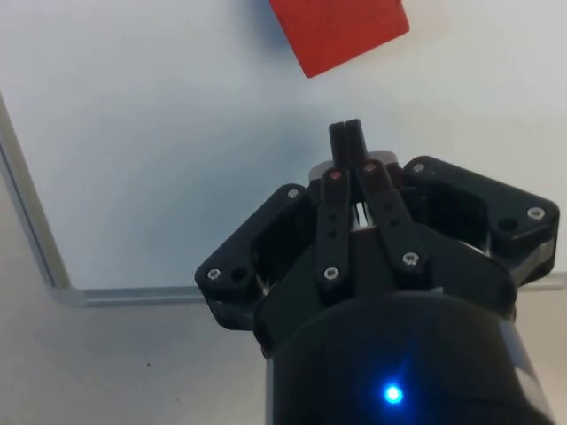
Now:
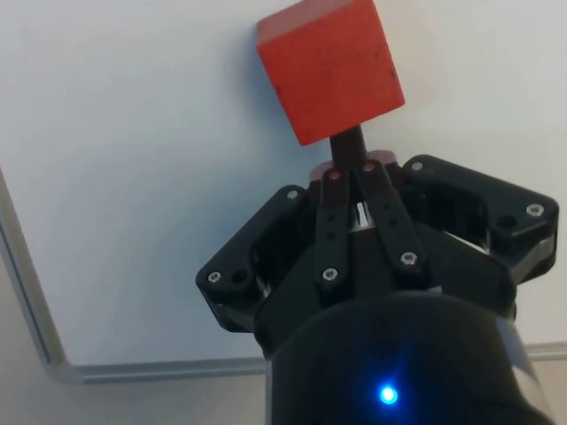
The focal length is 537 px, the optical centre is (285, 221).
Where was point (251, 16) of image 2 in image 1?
out of view
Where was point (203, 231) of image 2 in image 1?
[201, 157]
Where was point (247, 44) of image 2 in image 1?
out of view
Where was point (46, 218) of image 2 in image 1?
[45, 141]
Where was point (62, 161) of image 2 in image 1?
[59, 83]
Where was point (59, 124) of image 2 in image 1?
[55, 43]
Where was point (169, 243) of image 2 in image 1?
[168, 169]
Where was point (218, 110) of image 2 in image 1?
[215, 30]
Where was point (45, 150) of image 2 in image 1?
[42, 70]
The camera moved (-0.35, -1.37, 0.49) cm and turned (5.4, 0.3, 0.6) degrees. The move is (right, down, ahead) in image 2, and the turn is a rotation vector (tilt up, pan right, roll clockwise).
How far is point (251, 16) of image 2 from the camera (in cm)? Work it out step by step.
Match in image 1: out of view, so can't triangulate
Depth by eye ≈ 26.1 cm
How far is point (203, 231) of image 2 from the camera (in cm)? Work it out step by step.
Match in image 1: (201, 157)
Lens distortion: small
With the camera's turn undone = (201, 157) rotated by (-5.4, -0.3, -0.6) degrees = (198, 209)
Parallax in y = 209 − 231 = -22 px
Pixels from centre = 209 − 221 = -12 px
Depth = (focal length × move down − pixels from centre × move ahead) / parallax = (537 × (-1.37) − (-12) × 0.49) / (-22) = (-735.69 − (-5.88)) / (-22) = -729.81 / (-22) = 33.2 cm
